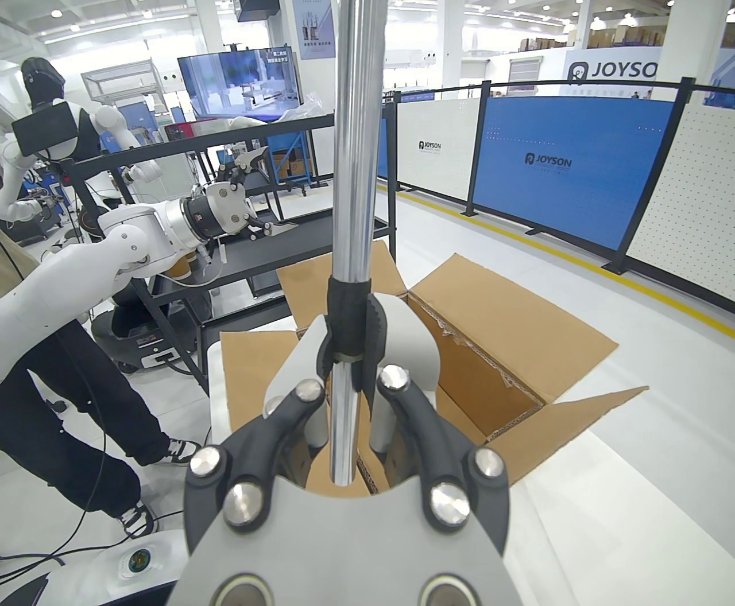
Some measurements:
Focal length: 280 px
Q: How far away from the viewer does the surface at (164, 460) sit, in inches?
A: 41.1
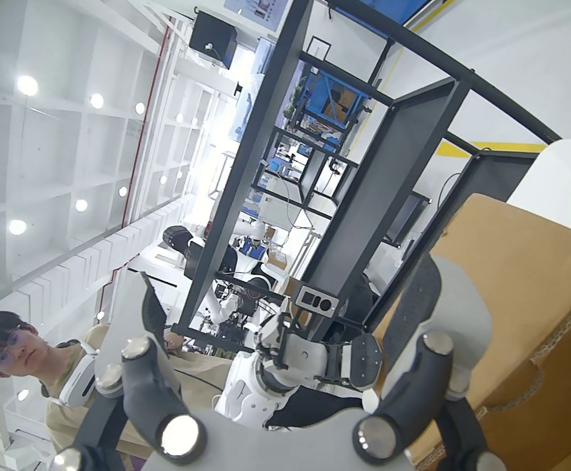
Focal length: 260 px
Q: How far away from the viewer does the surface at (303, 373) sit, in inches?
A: 11.6
